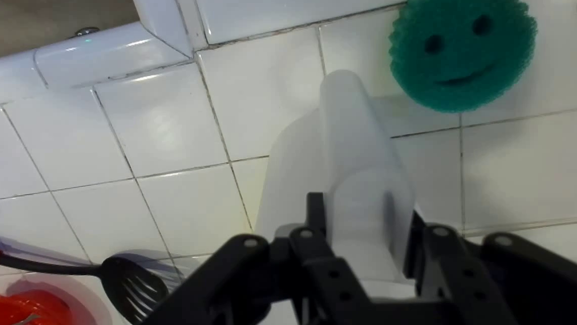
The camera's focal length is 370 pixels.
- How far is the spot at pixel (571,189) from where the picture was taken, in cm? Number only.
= 34.3
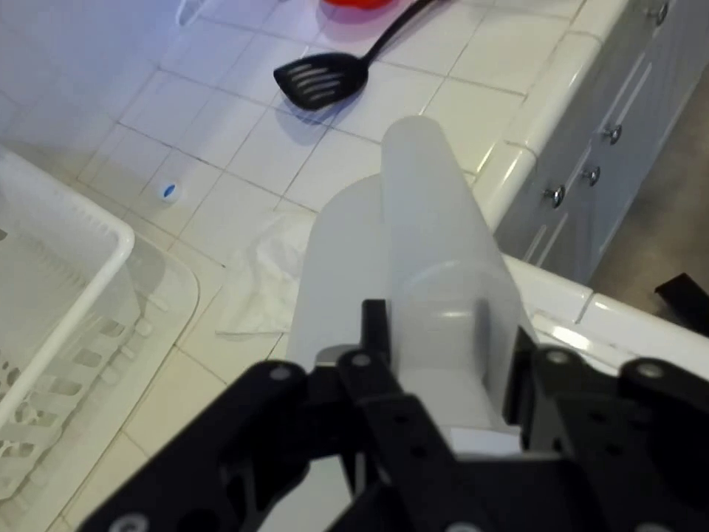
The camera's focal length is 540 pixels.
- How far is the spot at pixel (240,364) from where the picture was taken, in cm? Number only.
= 60.1
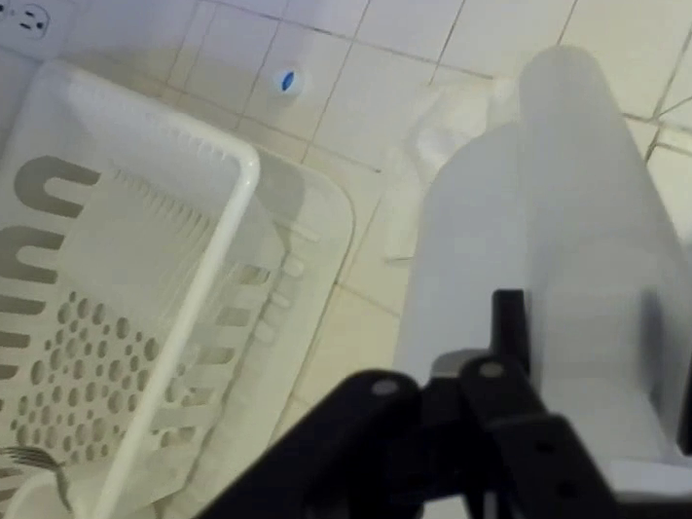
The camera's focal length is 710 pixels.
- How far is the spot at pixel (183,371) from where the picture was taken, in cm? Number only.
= 63.0
